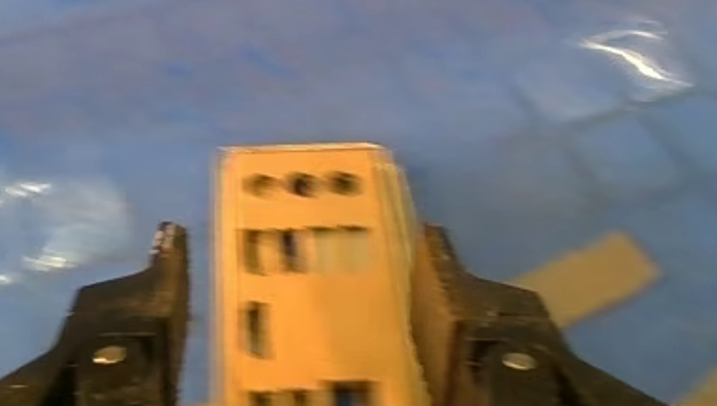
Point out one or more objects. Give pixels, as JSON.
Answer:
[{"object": "top plate", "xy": [318, 346]}]

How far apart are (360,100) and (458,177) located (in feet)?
0.133

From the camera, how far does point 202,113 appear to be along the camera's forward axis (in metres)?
0.246

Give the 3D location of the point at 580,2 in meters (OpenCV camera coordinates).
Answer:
(0.077, -0.070, 0.302)

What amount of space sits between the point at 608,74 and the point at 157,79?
145 millimetres

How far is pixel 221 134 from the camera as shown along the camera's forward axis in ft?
0.794

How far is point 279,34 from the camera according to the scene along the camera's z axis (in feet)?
0.897

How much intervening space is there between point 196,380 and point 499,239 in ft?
0.298

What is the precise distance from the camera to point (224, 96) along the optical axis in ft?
0.828

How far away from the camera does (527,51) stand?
0.281 meters

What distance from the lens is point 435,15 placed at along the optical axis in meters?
0.288

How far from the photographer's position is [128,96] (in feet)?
0.813

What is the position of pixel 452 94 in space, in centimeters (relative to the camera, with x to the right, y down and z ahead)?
(2.8, -3.4, 26.3)

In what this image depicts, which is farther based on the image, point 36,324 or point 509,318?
point 36,324

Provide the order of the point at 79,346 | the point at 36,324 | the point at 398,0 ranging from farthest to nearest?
the point at 398,0, the point at 36,324, the point at 79,346

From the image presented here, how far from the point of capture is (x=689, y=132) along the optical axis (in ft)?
0.867

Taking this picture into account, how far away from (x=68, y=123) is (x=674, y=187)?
17.8 cm
